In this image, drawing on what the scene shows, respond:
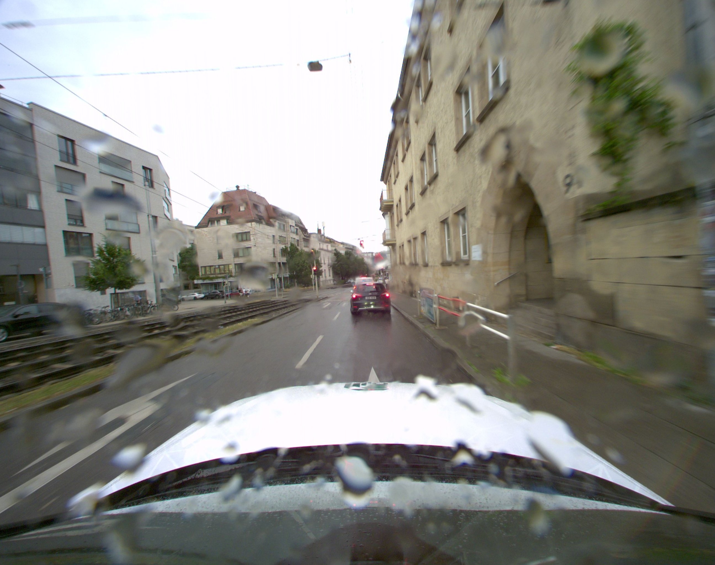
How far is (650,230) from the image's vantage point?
3.16m

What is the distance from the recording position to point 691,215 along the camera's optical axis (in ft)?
8.65

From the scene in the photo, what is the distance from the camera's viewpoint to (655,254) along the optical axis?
3.13m

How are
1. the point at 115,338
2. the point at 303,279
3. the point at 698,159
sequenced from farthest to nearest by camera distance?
the point at 303,279, the point at 115,338, the point at 698,159

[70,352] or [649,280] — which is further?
[70,352]

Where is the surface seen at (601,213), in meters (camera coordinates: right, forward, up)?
(3.42, 3.82, 0.95)

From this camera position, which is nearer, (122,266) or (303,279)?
(122,266)

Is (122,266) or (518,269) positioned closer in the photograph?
(518,269)

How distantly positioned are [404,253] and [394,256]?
691 cm

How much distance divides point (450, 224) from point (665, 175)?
20.6ft

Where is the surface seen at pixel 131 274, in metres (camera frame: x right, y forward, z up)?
(-18.25, 21.12, 0.54)

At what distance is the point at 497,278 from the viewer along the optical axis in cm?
744

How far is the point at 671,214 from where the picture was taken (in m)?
2.94

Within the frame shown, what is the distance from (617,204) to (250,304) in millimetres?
24996

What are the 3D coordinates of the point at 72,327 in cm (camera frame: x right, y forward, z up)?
(-1574, 1451, -248)

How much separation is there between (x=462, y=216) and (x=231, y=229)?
184 ft

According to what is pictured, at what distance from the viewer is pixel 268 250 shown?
59718mm

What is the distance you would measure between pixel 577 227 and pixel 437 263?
807 cm

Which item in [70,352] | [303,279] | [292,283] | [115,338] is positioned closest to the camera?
[70,352]

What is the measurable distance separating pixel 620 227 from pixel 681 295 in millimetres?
1059

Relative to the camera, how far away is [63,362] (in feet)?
21.0

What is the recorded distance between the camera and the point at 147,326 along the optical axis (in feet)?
42.4

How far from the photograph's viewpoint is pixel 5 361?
268 inches
